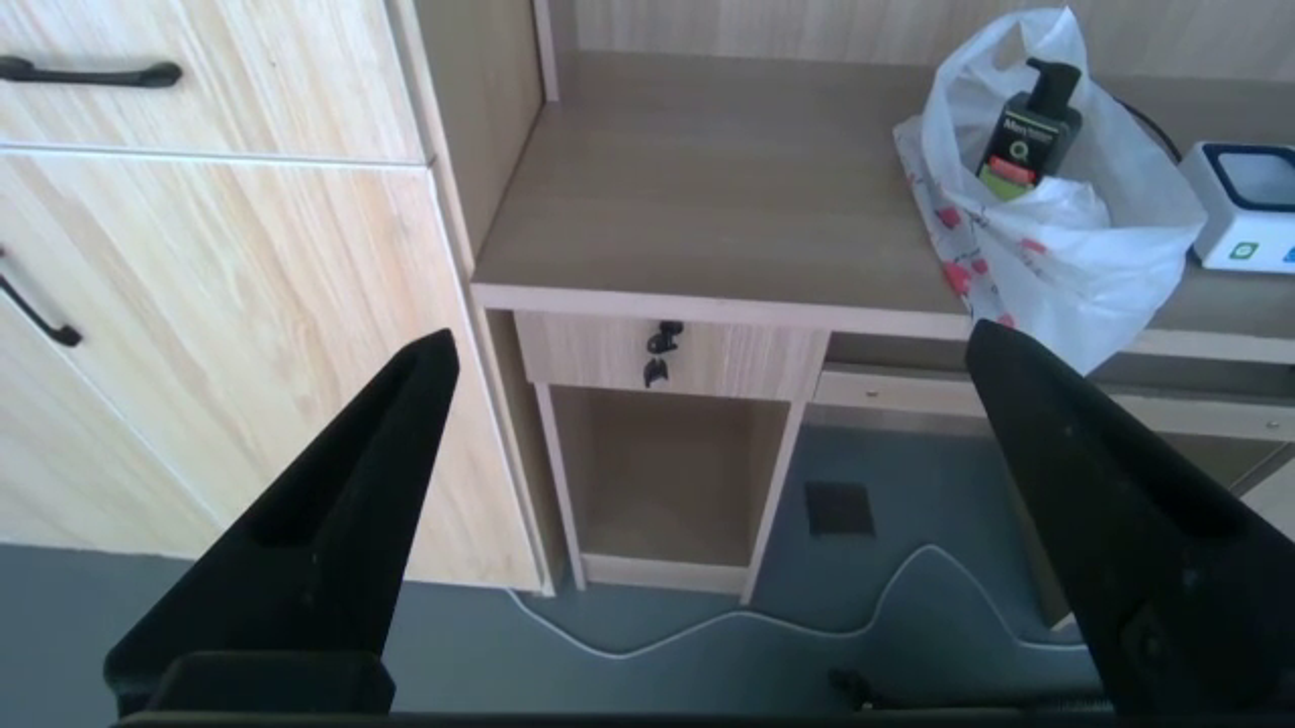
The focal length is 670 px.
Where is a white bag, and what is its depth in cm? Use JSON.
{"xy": [1063, 259], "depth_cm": 48.4}
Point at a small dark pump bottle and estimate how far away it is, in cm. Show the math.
Pixel: (1037, 130)
Endpoints: (1002, 114), (1067, 148)
Apparent size = √((1067 − 1002)² + (148 − 114)²) = 73 px
Physical size ≈ 6.4 cm
Depth = focal length × physical size / apparent size = 670 × 6.4 / 73 = 58.7 cm
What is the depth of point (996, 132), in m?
0.608
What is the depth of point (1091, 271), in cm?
47.9
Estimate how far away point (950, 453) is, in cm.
123.9
